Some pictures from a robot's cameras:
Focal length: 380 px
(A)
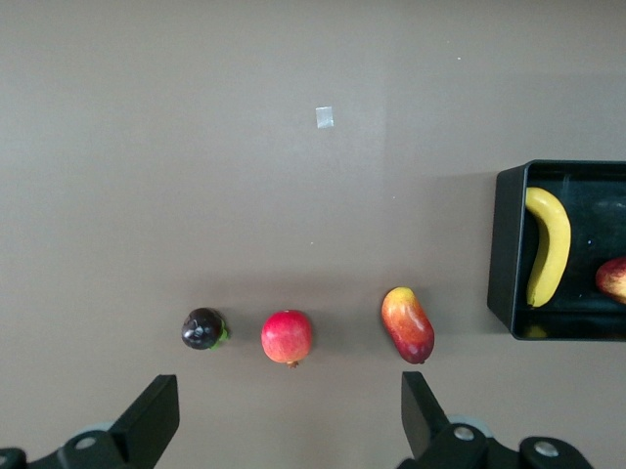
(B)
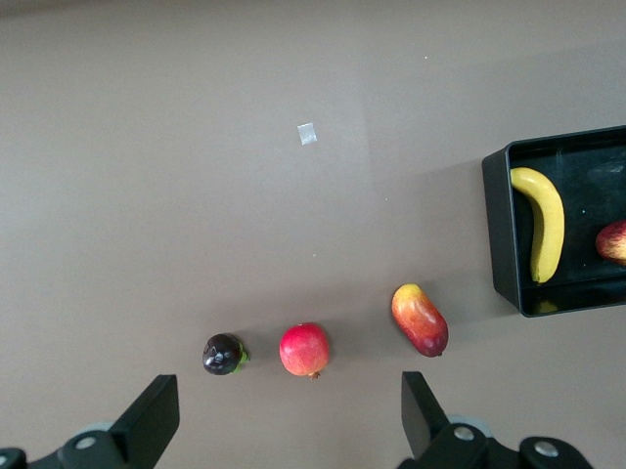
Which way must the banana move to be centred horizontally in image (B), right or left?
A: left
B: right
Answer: A
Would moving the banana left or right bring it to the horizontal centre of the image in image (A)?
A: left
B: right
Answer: A
